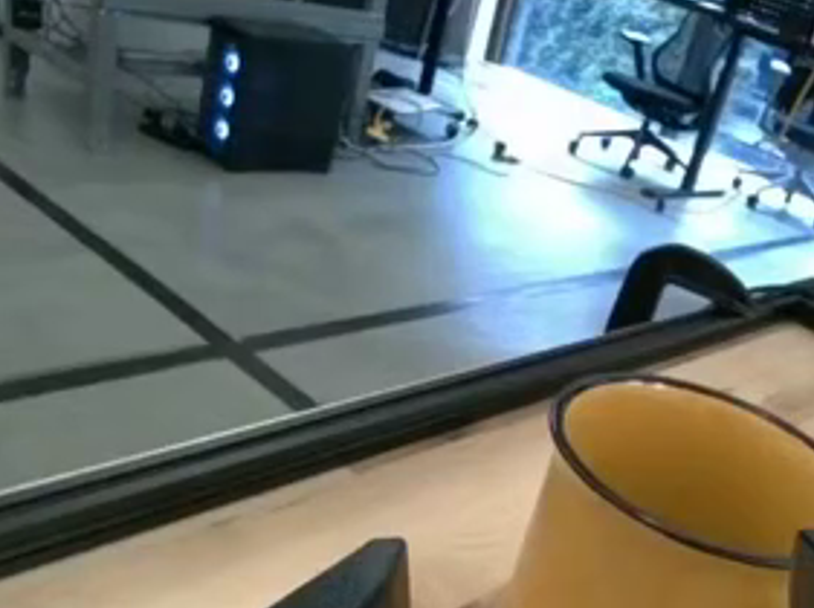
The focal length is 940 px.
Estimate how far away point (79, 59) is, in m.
3.017
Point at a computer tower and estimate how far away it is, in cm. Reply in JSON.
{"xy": [279, 65], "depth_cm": 306.2}
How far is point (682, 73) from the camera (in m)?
4.731
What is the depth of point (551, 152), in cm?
469.2
